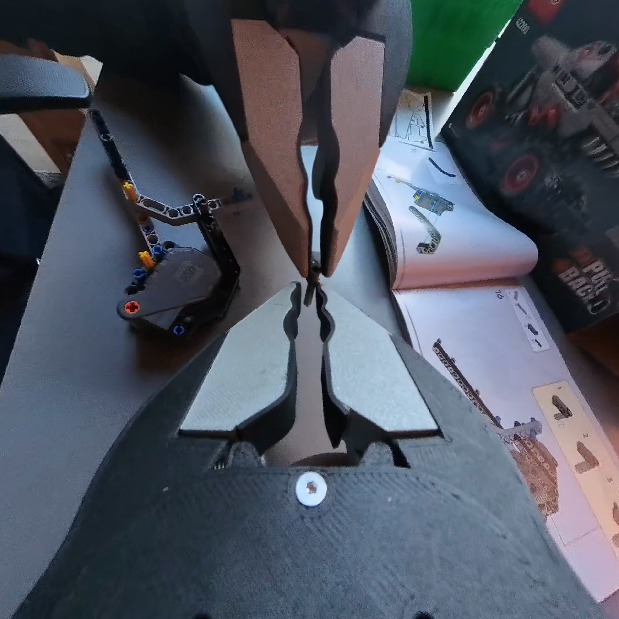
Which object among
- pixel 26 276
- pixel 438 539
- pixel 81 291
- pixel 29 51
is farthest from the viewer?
pixel 29 51

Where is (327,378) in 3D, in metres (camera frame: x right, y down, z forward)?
(0.006, 0.021, 0.078)

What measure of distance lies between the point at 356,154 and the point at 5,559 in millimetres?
227

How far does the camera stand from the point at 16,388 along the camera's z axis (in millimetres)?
131

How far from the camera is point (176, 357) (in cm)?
15.1

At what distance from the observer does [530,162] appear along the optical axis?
0.743 ft

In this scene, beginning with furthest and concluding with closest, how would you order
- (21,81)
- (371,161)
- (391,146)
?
(21,81), (391,146), (371,161)

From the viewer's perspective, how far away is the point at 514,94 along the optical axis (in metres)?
0.232

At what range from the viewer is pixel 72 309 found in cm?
15.1

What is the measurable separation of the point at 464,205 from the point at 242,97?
0.220 metres

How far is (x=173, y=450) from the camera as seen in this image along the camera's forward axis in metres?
0.060

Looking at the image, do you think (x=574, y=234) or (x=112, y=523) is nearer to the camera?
(x=112, y=523)

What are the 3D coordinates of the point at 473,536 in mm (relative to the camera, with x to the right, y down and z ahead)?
(28, 38, 44)

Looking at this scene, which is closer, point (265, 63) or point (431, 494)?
point (431, 494)

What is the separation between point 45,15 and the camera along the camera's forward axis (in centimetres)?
19.0

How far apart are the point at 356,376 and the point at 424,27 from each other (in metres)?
0.411

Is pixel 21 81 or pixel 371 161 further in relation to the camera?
pixel 21 81

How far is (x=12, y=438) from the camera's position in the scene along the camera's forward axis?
0.403 feet

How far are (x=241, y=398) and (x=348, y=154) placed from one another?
112mm

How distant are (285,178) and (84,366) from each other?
144 mm

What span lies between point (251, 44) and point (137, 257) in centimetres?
13.4

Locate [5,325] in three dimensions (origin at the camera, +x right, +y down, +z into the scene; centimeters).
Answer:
(-20.0, 1.0, 17.2)

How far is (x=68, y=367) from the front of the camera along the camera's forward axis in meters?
0.139
